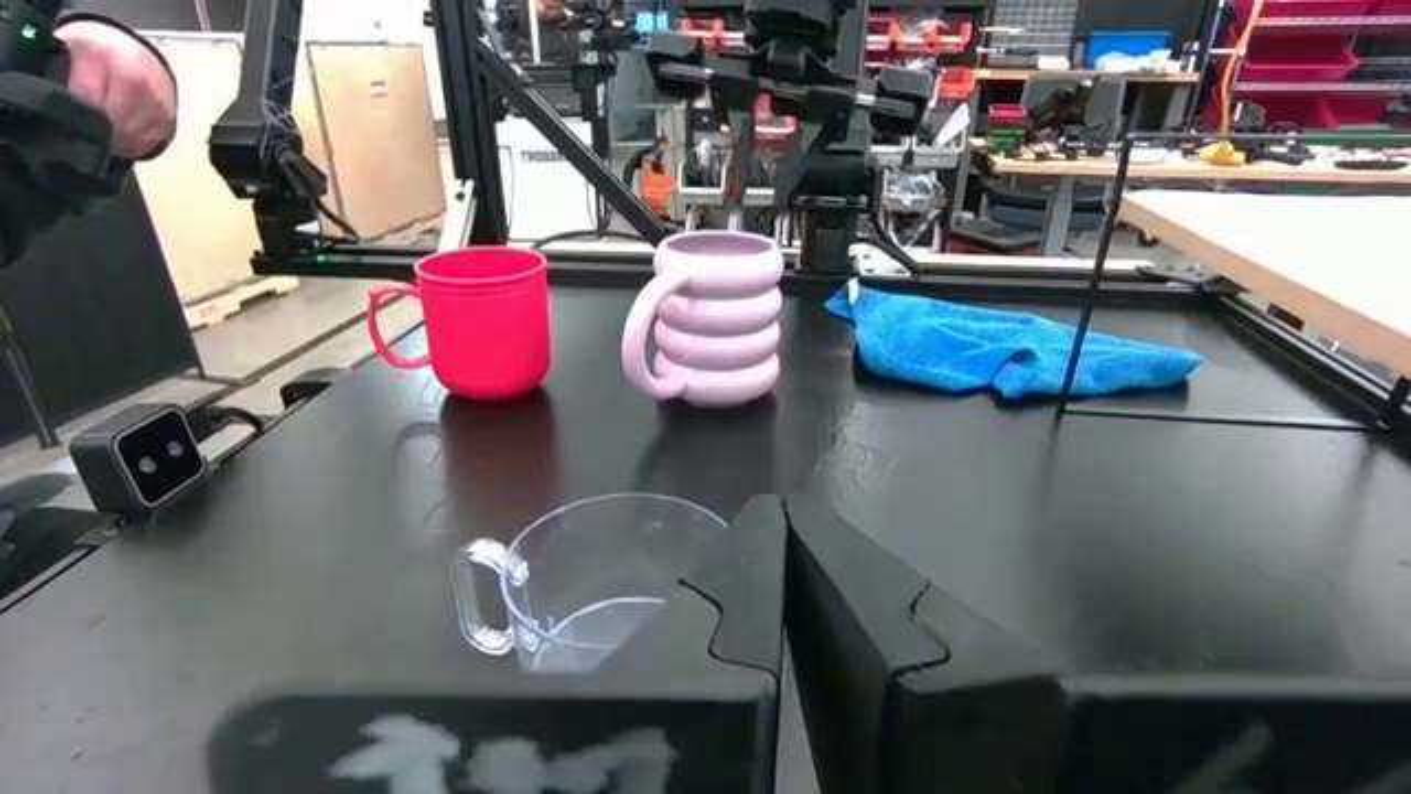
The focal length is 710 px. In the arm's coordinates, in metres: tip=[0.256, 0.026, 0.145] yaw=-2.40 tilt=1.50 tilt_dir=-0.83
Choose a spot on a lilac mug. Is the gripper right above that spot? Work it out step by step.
Lilac mug: pixel (708, 301)
Where the gripper would land: below the picture
Offset right in the picture ≈ -0.012 m
Offset up in the picture ≈ 0.346 m
Picture right, in the arm's axes = (cos(yaw), sin(yaw)) = (cos(-2.40), sin(-2.40)) = (-0.737, -0.675)
Picture up, in the arm's axes = (-sin(yaw), cos(yaw)) = (0.675, -0.737)
Move = offset right * picture right + offset up * picture up = -0.012 * (-0.737, -0.675) + 0.346 * (0.675, -0.737) = (0.242, -0.247) m
Goal = tip + move = (0.256, 0.026) + (0.242, -0.247) = (0.498, -0.221) m
Length of the move = sqrt(0.242^2 + (-0.247)^2) = 0.346 m
Lined up (within 0.02 m)? 0.346 >= 0.02, so no
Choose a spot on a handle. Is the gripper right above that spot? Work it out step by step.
Handle: pixel (664, 387)
Where the gripper would land: below the picture
Offset right in the picture ≈ -0.040 m
Offset up in the picture ≈ 0.327 m
Picture right, in the arm's axes = (cos(yaw), sin(yaw)) = (cos(-2.40), sin(-2.40)) = (-0.737, -0.675)
Picture up, in the arm's axes = (-sin(yaw), cos(yaw)) = (0.675, -0.737)
Move = offset right * picture right + offset up * picture up = -0.040 * (-0.737, -0.675) + 0.327 * (0.675, -0.737) = (0.250, -0.214) m
Goal = tip + move = (0.256, 0.026) + (0.250, -0.214) = (0.506, -0.188) m
Length of the move = sqrt(0.250^2 + (-0.214)^2) = 0.329 m
Lined up (within 0.02 m)? 0.329 >= 0.02, so no
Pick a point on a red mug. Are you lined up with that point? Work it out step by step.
Red mug: pixel (481, 283)
Where the gripper would land: below the picture
Offset right in the picture ≈ -0.156 m
Offset up in the picture ≈ 0.349 m
Picture right, in the arm's axes = (cos(yaw), sin(yaw)) = (cos(-2.40), sin(-2.40)) = (-0.737, -0.675)
Picture up, in the arm's axes = (-sin(yaw), cos(yaw)) = (0.675, -0.737)
Move = offset right * picture right + offset up * picture up = -0.156 * (-0.737, -0.675) + 0.349 * (0.675, -0.737) = (0.351, -0.152) m
Goal = tip + move = (0.256, 0.026) + (0.351, -0.152) = (0.607, -0.126) m
Length of the move = sqrt(0.351^2 + (-0.152)^2) = 0.382 m
Lined up (within 0.02 m)? 0.382 >= 0.02, so no
